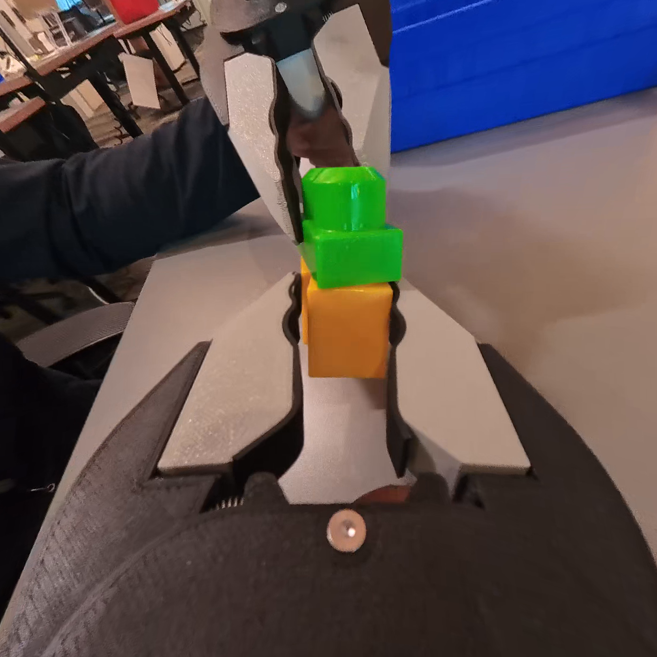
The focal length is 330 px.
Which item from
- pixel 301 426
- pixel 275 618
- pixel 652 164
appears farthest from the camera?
pixel 652 164

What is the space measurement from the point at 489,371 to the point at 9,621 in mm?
259

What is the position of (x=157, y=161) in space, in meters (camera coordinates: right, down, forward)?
(-0.153, -0.151, 0.291)

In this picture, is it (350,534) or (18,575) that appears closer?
(350,534)

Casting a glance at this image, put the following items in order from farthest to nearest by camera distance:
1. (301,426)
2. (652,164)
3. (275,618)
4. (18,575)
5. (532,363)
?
(18,575) → (652,164) → (532,363) → (301,426) → (275,618)

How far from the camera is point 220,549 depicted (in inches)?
2.00

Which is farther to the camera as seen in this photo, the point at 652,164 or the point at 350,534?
the point at 652,164

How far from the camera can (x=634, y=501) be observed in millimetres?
128

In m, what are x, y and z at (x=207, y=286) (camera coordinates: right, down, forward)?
(-0.107, -0.039, 0.291)

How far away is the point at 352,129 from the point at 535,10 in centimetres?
23.0

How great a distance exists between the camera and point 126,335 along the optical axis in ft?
0.934

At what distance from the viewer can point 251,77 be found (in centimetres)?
14.9

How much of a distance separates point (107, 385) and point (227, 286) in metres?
0.114

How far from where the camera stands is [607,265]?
0.185 metres

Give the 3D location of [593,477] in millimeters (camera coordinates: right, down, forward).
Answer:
(50, 28, 61)

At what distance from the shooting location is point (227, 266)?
0.301m

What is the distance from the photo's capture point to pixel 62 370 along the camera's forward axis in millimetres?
505

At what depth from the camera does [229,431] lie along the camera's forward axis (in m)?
0.072

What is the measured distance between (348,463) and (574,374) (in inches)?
4.81

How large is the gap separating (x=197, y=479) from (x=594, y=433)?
0.542 feet

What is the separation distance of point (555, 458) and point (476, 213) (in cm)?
22.3

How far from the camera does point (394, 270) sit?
11.5cm
